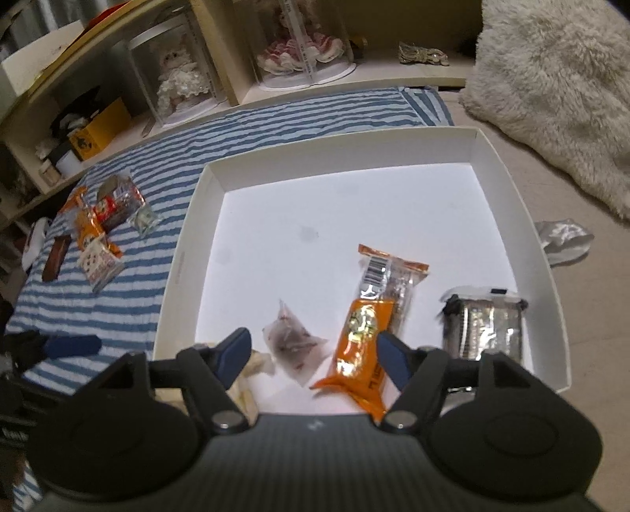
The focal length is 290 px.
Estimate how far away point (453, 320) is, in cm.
20.5
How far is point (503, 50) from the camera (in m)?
0.251
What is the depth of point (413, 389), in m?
0.069
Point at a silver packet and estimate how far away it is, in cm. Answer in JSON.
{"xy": [486, 329], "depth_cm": 18.0}
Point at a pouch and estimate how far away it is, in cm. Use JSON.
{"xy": [293, 345], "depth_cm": 22.7}
